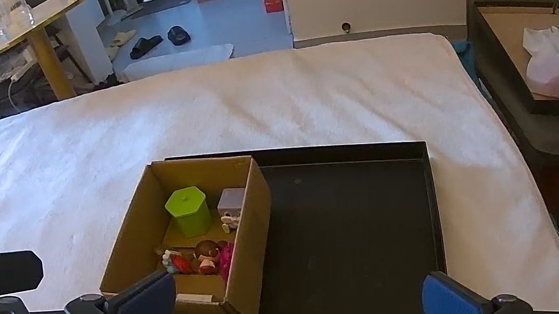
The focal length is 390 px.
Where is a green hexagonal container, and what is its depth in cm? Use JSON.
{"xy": [187, 210], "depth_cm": 49.1}
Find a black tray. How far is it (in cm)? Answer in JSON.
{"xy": [349, 234], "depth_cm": 49.8}
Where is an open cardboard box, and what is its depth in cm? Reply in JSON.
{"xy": [251, 237], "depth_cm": 43.5}
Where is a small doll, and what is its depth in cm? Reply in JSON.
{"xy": [207, 255], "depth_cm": 47.4}
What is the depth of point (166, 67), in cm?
203.4
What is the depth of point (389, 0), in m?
1.696
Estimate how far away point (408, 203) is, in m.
0.516
